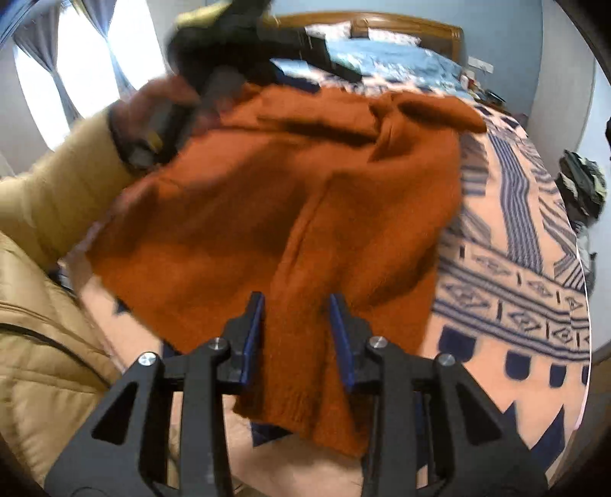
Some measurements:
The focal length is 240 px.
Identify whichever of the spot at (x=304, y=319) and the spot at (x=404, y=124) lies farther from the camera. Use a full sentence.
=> Depth comparison of the spot at (x=304, y=319) and the spot at (x=404, y=124): the farther is the spot at (x=404, y=124).
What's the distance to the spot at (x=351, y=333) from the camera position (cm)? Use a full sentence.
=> The spot at (x=351, y=333) has a depth from the camera of 8.4 cm.
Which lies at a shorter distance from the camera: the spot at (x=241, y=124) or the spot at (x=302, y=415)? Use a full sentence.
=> The spot at (x=241, y=124) and the spot at (x=302, y=415) differ in depth, and the closer of them is the spot at (x=302, y=415).
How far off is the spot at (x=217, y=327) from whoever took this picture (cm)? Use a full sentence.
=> The camera is separated from the spot at (x=217, y=327) by 13.2 cm.
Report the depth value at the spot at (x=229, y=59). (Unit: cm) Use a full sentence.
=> From where the picture was taken, the spot at (x=229, y=59) is about 12.9 cm away.
